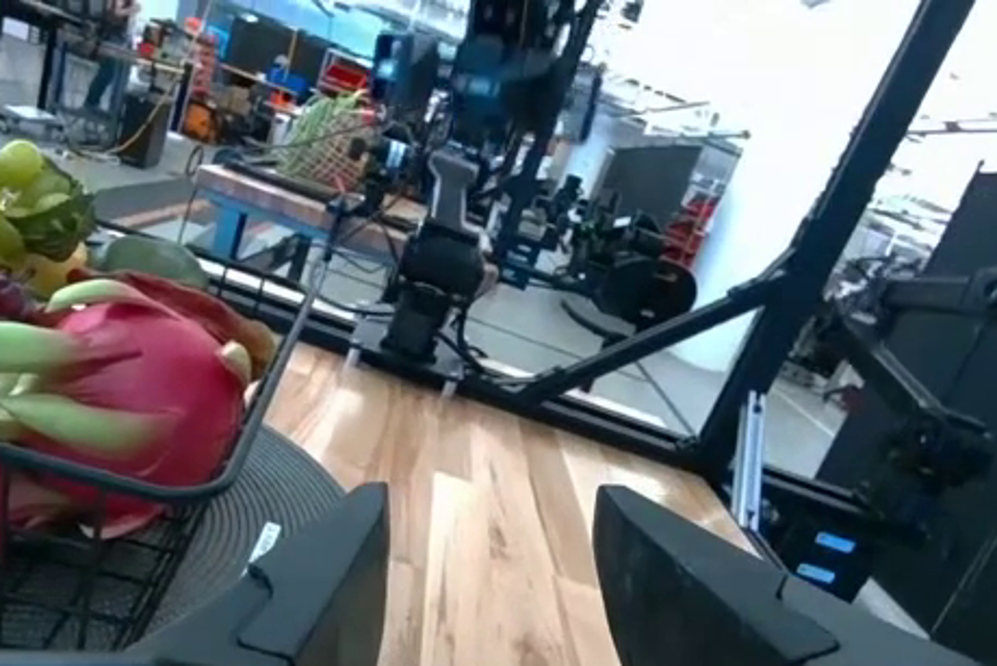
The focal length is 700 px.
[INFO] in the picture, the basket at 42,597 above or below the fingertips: below
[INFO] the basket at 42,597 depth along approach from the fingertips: 15.9cm
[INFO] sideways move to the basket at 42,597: 18.5cm left
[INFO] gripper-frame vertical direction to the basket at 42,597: down
